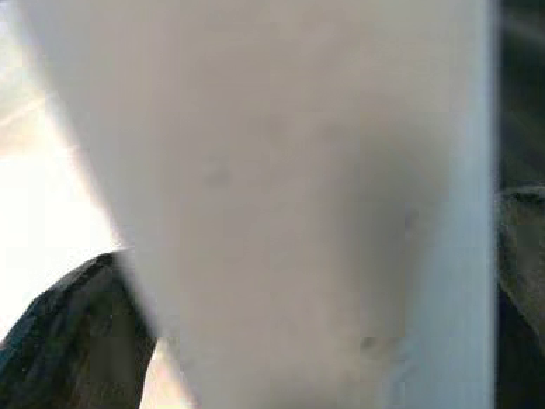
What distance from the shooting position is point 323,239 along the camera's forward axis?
0.061 m

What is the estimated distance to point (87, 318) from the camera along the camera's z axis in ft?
0.240

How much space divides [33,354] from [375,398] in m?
0.041

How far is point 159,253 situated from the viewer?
0.070 metres

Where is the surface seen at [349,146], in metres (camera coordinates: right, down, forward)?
(0.008, -0.006, 0.060)

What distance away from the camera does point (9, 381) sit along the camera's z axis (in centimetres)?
6.4

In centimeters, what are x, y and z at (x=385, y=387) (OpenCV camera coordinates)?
(1.4, 2.2, 7.1)

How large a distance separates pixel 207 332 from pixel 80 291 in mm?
18

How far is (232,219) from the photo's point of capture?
0.061 meters

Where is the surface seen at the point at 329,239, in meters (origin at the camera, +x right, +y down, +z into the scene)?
(0.006, 0.004, 0.061)

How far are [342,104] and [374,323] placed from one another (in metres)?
0.026

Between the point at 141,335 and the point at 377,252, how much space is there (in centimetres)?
4.0

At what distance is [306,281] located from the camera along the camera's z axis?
2.46 inches

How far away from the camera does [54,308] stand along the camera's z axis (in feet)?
0.240

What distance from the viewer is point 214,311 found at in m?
0.069

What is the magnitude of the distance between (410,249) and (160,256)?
0.030m

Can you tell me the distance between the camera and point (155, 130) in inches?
2.38

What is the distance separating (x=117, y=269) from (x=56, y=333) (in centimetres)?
1.4
